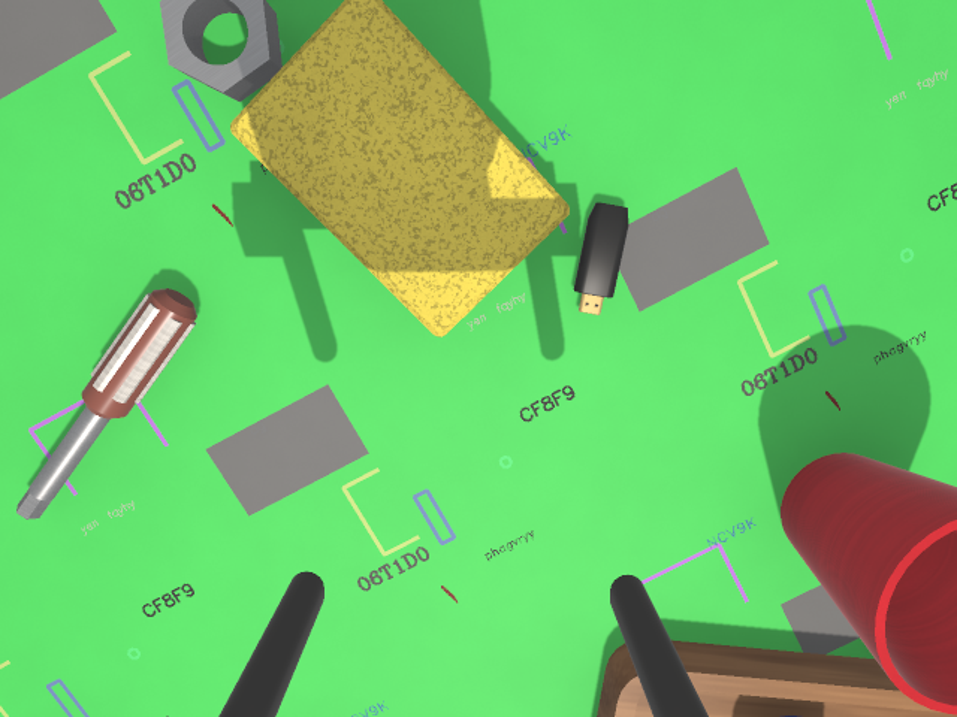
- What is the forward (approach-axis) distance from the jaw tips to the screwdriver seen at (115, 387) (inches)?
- around 2.6in
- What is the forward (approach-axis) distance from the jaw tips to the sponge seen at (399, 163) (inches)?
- around 2.4in
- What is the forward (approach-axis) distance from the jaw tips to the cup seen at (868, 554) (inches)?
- around 1.1in
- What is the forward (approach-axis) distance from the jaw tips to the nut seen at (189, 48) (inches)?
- around 2.6in
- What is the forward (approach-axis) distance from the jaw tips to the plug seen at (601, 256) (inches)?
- around 3.2in
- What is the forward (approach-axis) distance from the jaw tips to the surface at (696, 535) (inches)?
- around 3.6in
